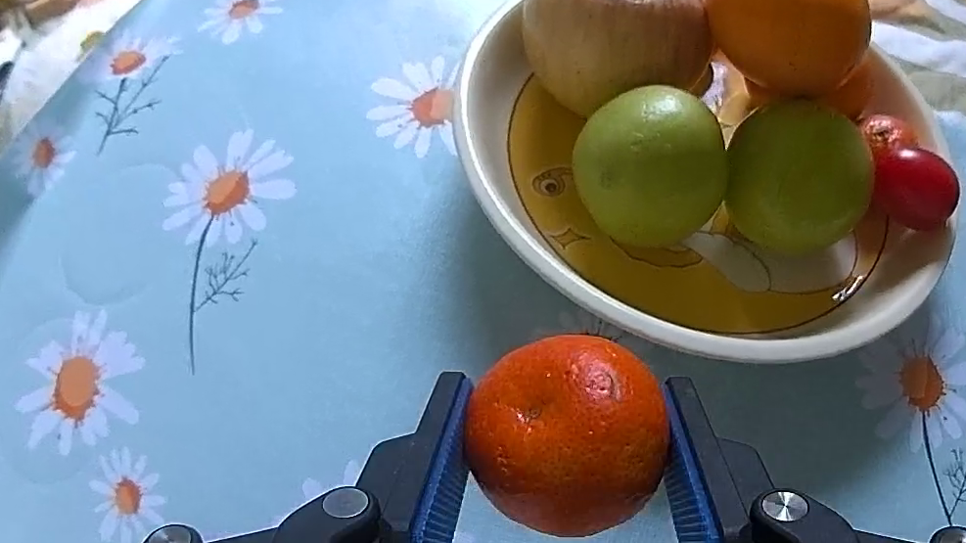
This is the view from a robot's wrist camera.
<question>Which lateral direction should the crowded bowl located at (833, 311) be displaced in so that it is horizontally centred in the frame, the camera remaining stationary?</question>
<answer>left</answer>
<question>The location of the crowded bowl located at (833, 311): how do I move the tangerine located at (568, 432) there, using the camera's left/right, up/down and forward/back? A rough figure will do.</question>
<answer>right 0.09 metres / up 0.01 metres / forward 0.10 metres</answer>
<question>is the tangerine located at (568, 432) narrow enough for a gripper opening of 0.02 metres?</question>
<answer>no</answer>
